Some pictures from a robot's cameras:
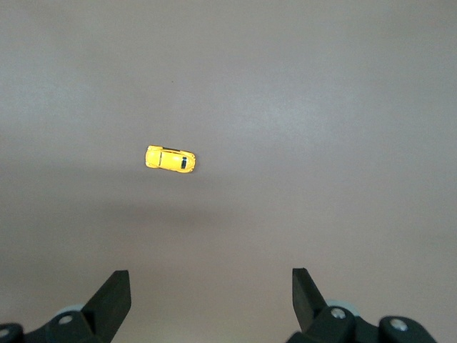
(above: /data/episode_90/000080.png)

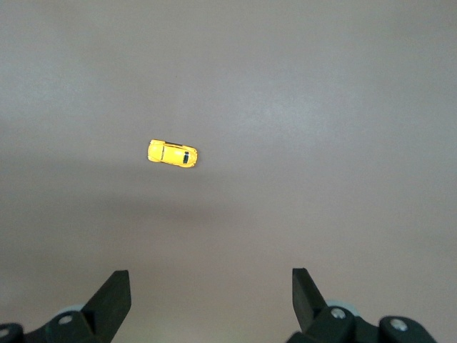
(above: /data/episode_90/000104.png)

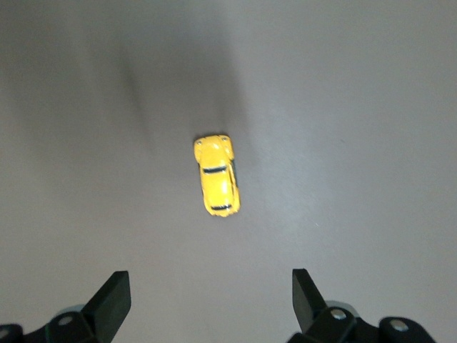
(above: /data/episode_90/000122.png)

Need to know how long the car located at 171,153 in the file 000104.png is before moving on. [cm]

In the real world, the longest dimension of the car located at 171,153 in the file 000104.png is about 10.5 centimeters.

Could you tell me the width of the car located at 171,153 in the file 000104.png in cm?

A gripper closing on the car located at 171,153 in the file 000104.png needs an opening of about 4.2 centimeters.

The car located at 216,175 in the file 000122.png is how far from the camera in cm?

The depth of the car located at 216,175 in the file 000122.png is 32.1 centimeters.

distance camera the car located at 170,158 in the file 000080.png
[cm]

The car located at 170,158 in the file 000080.png appears at a camera distance of 57.1 centimeters.

